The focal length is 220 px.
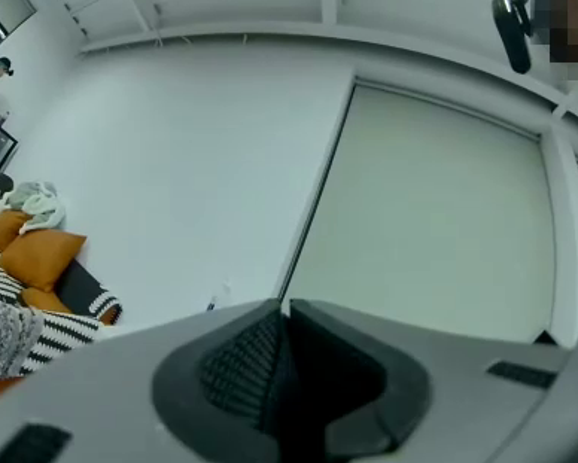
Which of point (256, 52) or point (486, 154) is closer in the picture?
point (486, 154)

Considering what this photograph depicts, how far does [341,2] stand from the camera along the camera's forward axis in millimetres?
1057

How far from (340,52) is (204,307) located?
71.25 inches

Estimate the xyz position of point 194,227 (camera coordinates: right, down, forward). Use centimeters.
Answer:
(-44.2, -1.3, 101.3)

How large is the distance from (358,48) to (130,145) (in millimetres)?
1783

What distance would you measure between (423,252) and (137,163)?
5.530 feet

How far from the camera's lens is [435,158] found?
1.164 m

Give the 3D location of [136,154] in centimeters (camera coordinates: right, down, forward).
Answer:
(-97.7, -46.1, 120.6)

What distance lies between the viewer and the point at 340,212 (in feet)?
3.753

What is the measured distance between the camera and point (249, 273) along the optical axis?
92.6 cm

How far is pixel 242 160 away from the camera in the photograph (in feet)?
3.588

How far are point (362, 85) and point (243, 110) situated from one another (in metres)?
0.900

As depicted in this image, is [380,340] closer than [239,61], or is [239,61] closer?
[380,340]

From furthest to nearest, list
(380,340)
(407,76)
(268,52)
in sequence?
(268,52) > (407,76) > (380,340)

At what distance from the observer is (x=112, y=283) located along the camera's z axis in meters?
0.970

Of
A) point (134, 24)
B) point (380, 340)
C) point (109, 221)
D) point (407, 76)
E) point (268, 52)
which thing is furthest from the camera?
point (134, 24)

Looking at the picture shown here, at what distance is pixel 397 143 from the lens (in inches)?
48.05

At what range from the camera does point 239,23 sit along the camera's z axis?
1.272 meters

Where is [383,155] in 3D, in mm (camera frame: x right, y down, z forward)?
(558, -432, 1205)

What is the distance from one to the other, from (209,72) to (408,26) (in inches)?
60.08

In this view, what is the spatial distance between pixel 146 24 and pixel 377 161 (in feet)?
8.426

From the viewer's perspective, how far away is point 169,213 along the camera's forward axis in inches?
41.31

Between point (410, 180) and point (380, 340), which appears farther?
point (410, 180)
